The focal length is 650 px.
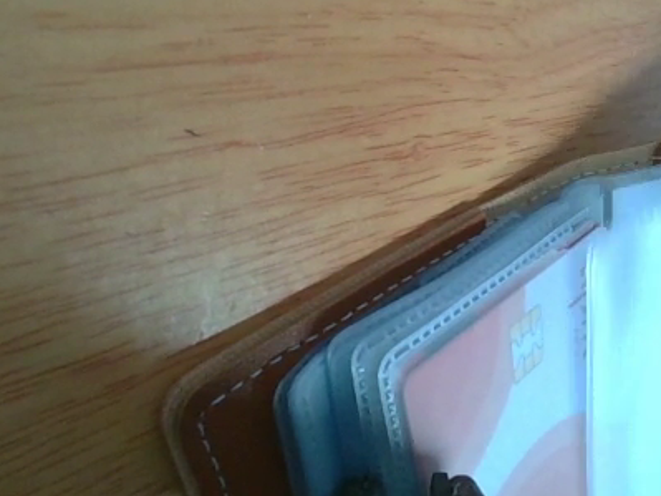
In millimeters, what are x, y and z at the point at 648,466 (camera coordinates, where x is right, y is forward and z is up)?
(68, 129, -47)

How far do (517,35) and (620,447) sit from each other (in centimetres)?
8.3

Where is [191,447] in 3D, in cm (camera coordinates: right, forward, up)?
(-1.6, 7.6, -2.3)

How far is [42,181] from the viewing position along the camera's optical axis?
0.205ft

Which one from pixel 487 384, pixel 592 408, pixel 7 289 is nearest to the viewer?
pixel 7 289

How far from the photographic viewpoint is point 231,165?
0.075 meters

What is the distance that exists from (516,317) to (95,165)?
6.1 centimetres

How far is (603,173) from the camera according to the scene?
123mm

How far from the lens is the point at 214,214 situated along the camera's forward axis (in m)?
0.075

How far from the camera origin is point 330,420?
0.270ft

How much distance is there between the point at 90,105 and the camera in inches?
2.52

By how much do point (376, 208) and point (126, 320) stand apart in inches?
1.44

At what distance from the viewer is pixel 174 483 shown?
7.8 cm

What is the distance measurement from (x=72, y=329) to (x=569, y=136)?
91 millimetres

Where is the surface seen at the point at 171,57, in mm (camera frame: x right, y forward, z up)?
(-16, 68, 19)

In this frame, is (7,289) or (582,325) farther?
(582,325)

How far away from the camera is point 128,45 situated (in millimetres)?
65

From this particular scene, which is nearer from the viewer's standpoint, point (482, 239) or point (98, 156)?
point (98, 156)

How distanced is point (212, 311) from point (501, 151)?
56 mm

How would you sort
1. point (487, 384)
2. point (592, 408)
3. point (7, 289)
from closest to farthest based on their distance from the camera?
point (7, 289), point (487, 384), point (592, 408)

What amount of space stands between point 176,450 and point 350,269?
1.26 inches

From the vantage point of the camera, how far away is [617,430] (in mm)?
122
